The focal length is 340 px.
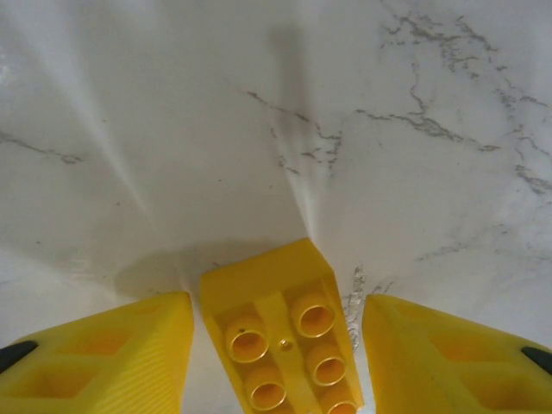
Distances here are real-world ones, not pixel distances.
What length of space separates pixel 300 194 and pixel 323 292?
0.027 meters

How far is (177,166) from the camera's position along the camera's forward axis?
8.1 centimetres

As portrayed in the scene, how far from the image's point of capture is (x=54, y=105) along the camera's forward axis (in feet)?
0.233

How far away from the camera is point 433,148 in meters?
0.094

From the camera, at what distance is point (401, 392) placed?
0.067 m

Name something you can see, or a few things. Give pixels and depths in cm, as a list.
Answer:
- small yellow studded plastic brick (267, 293): 7.6 cm

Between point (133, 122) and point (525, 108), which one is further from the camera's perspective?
point (525, 108)

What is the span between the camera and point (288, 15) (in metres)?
0.075

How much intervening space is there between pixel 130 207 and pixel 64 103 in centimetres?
2.7

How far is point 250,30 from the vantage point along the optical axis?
0.244 feet

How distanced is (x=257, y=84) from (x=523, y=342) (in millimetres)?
77

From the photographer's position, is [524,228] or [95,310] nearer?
[95,310]

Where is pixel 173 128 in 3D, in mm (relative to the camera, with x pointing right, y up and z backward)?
(-23, 18, -78)

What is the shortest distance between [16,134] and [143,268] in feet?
0.136

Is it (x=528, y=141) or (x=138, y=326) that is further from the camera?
(x=528, y=141)

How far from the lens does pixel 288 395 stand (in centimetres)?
8.4

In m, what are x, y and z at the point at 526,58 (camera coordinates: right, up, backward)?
(0.069, 0.040, -0.091)

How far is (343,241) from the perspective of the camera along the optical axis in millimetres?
98
